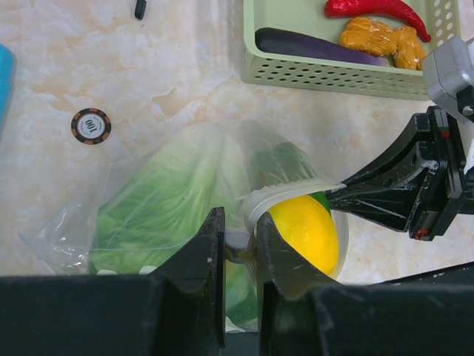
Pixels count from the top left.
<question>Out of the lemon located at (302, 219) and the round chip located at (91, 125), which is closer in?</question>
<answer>It's the lemon.</answer>
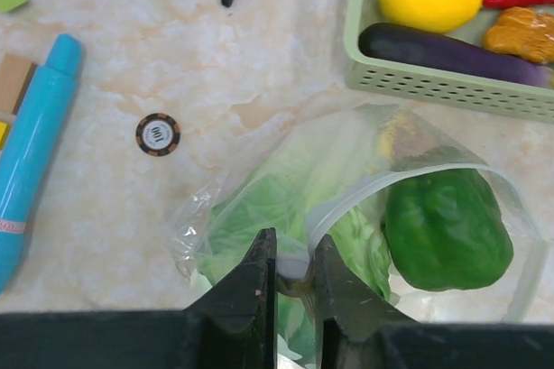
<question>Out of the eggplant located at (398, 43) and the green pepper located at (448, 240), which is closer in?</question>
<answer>It's the green pepper.</answer>
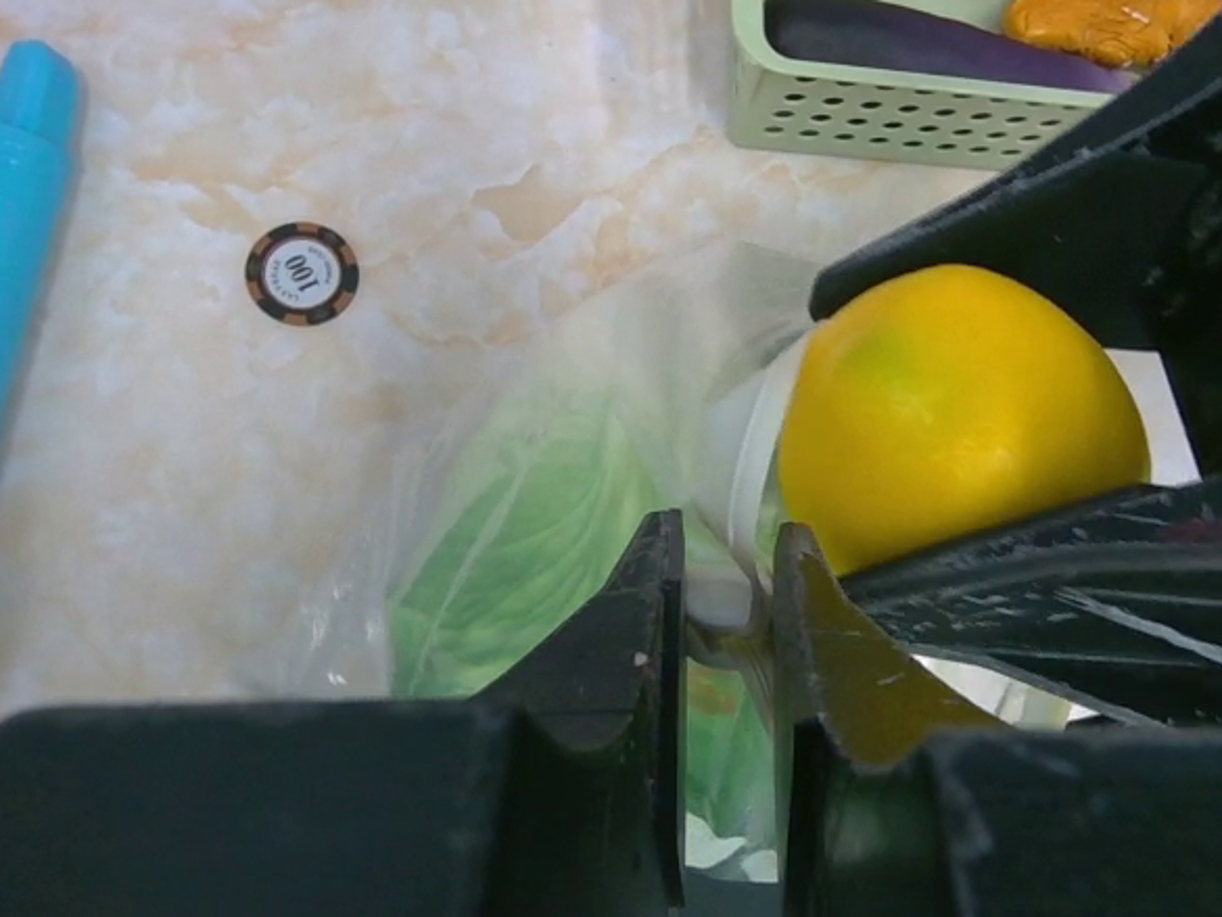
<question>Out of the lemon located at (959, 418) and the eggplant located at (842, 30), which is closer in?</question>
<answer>It's the lemon.</answer>
